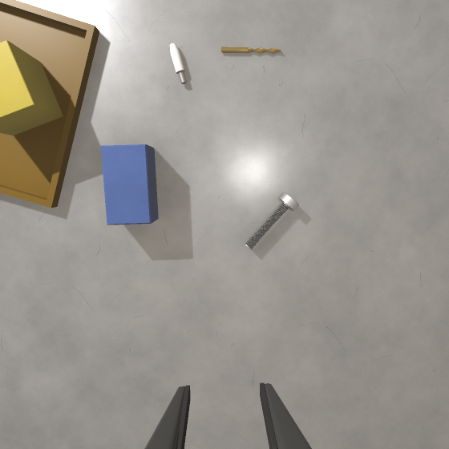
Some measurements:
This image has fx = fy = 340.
Query: Give me the in-plane correction for aiming the gripper at the point at (74, 413).
A) right: 16.0 centimeters, then down: 18.2 centimeters
B) right: 16.0 centimeters, then up: 18.2 centimeters
C) left: 16.0 centimeters, then up: 18.2 centimeters
D) left: 16.0 centimeters, then down: 18.2 centimeters
Result: D
Query: How far is it, along the gripper's heading, from the fingertips to the drill bit at (248, 50)?
A) 36.9 centimeters
B) 23.0 centimeters
Result: B
Query: Shift needed to aim at the drill bit at (248, 50), excluding any forward motion?
A) right: 2.6 centimeters, then down: 19.1 centimeters
B) right: 2.6 centimeters, then up: 19.1 centimeters
C) left: 2.6 centimeters, then down: 19.1 centimeters
D) left: 2.6 centimeters, then up: 19.1 centimeters
Result: B
Query: Tell me how far into the scene the bolt at (273, 219) sits, measured from the camera.
A) 48.8 centimeters
B) 33.4 centimeters
Result: B
Query: I need the distance from the fingertips to the block at (130, 184).
A) 21.8 centimeters
B) 10.4 centimeters
Result: A
Query: How much does the wrist need to advance for the fingertips to be even with the plug at (178, 62)?
A) 14.1 centimeters
B) 8.9 centimeters
C) 22.5 centimeters
D) 35.7 centimeters
Result: C
Query: What left-right shift would put the TCP in line with the tray at (67, 77)?
A) right: 14.5 centimeters
B) left: 14.5 centimeters
Result: B
Query: Which way, and how far, should the hand shift sideways to be centered on the cube at (24, 92)?
A) right: 15.8 centimeters
B) left: 15.8 centimeters
Result: B
